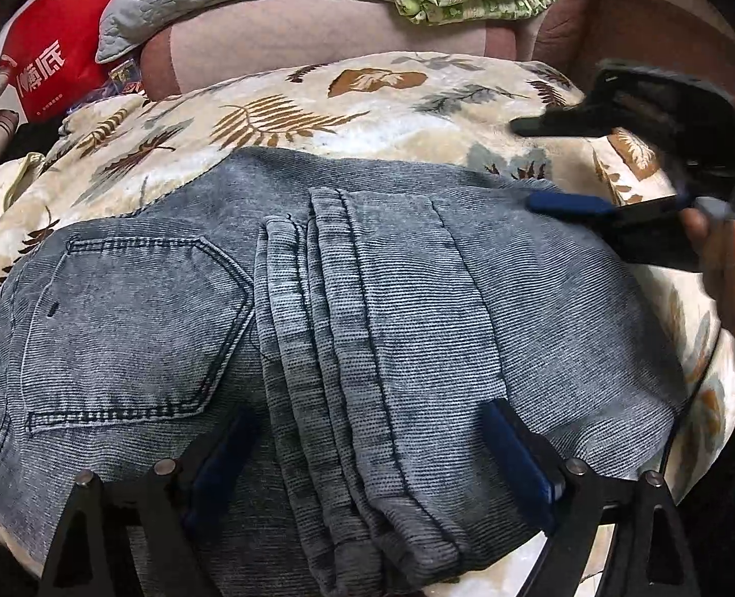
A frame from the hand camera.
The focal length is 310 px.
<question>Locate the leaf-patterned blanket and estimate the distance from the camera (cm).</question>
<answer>(x=276, y=116), 27.2cm</answer>
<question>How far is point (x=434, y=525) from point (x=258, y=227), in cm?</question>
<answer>14.9cm</answer>
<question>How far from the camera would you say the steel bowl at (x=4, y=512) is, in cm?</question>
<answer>No steel bowl in this image</answer>
